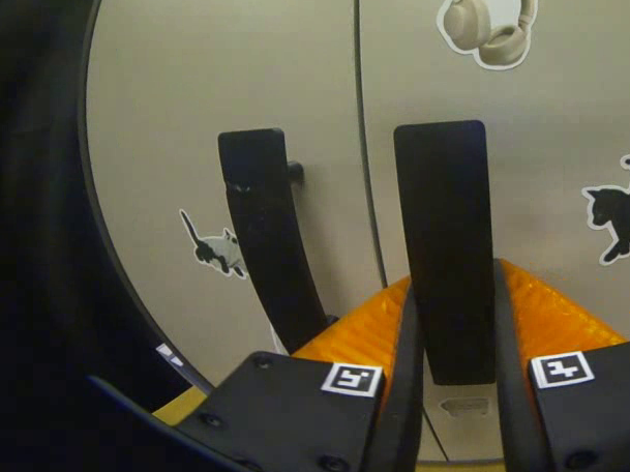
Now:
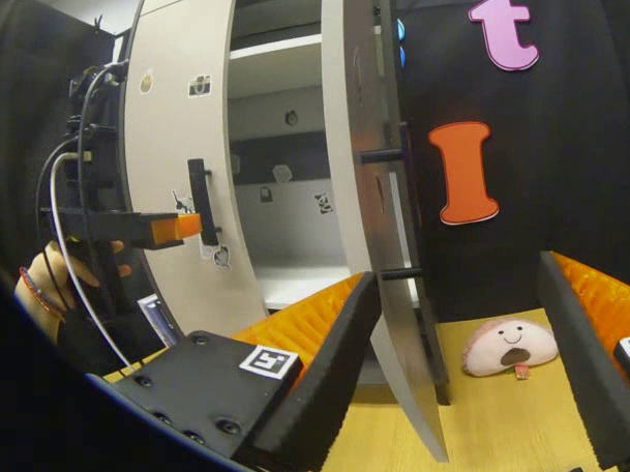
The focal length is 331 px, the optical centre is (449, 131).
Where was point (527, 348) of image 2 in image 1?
out of view
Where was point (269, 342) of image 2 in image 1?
on the gripper
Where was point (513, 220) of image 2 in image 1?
out of view
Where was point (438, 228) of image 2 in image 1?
hidden
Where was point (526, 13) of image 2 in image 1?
out of view
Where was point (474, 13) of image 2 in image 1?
out of view
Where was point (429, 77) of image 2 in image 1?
hidden
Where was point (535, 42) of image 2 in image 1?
out of view
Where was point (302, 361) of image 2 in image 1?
on the gripper
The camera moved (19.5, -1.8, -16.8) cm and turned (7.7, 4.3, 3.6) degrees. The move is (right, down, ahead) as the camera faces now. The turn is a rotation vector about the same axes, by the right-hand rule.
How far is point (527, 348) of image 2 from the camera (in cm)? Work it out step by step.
In image 1: out of view, so can't triangulate
Depth by eye: about 51.5 cm
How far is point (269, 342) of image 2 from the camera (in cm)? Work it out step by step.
In image 1: it moves with the camera, so can't triangulate
Depth by eye: about 7.5 cm
